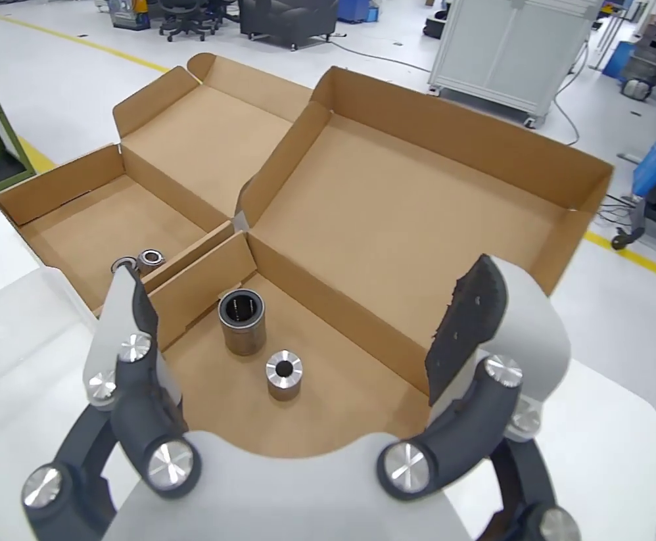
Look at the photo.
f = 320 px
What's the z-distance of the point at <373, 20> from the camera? 450.4 centimeters
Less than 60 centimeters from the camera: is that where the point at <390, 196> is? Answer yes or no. yes
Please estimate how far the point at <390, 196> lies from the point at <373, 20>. 558.9 centimeters
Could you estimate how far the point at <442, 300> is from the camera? 34.7 centimeters
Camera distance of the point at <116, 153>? 53.0 centimeters
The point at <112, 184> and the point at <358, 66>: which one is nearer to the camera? the point at <112, 184>
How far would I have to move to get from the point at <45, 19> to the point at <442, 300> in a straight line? 564.9 centimeters
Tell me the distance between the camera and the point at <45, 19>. 323.9 centimeters
